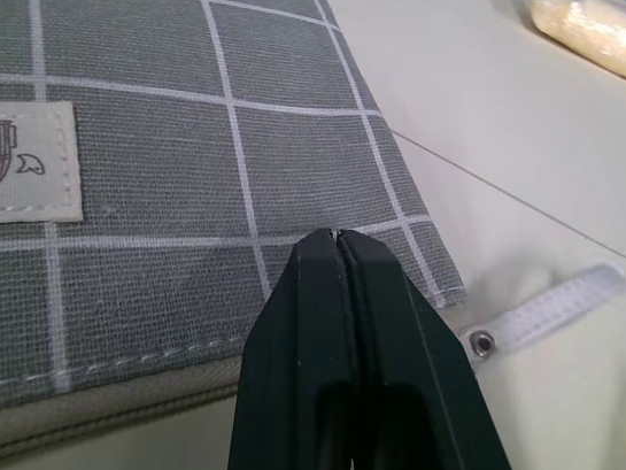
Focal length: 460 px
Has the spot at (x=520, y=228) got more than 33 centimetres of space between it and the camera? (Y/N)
N

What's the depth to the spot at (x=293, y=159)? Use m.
approximately 0.119 metres

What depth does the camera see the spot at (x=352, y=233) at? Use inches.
approximately 3.7 inches

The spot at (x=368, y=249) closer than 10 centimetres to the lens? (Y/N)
Y

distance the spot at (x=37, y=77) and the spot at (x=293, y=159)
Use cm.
approximately 6.4 centimetres

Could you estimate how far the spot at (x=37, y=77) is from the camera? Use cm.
approximately 9.9 centimetres

